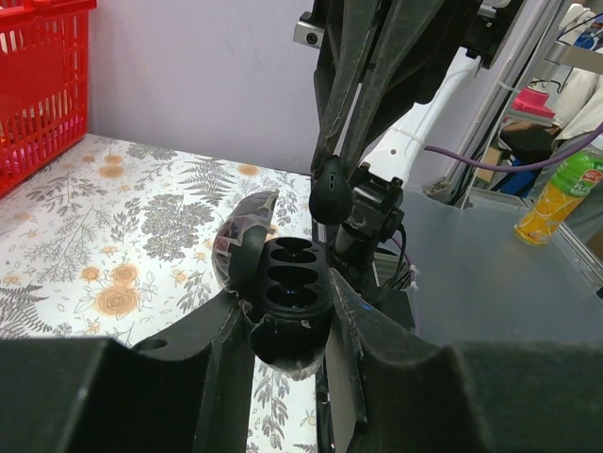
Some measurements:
What is the maximum extent of the black earbud (millimeters)? Answer in JSON. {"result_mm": 24}
Find the true width of the black earbud. Measure in millimeters. Answer in JSON. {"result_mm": 14}
Give me the depth of the black earbud. Measure in millimeters. Answer in JSON. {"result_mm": 127}
